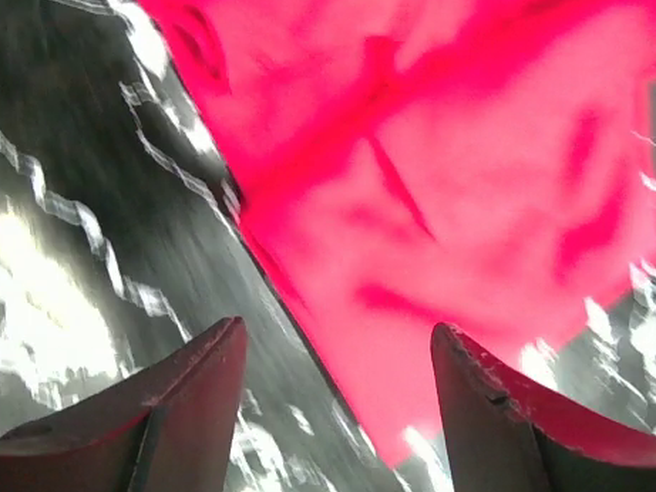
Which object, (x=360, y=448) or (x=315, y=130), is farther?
(x=360, y=448)

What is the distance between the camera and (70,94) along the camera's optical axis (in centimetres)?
18.0

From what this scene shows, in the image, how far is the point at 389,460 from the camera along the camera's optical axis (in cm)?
28.4

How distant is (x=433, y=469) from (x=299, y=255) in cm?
16.5

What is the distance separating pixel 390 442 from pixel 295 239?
0.13 meters

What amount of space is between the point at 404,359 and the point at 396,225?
70mm

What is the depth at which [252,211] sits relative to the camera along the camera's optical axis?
20.9 cm

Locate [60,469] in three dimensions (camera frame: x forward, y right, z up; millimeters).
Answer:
(54, -26, -22)

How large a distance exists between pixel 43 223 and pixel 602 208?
24.3 cm

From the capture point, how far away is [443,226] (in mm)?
230

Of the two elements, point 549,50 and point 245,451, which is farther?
point 245,451

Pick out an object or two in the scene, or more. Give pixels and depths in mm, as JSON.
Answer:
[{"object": "shirt", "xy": [456, 130], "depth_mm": 217}]

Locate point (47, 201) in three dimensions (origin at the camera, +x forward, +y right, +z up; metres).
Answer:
(0.187, -0.093, 0.015)

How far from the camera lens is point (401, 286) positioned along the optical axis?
24.0 cm

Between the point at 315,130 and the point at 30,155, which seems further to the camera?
the point at 315,130

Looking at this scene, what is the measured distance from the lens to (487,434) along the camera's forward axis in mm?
94

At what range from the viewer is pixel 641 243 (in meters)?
0.28

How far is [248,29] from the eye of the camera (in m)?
0.18
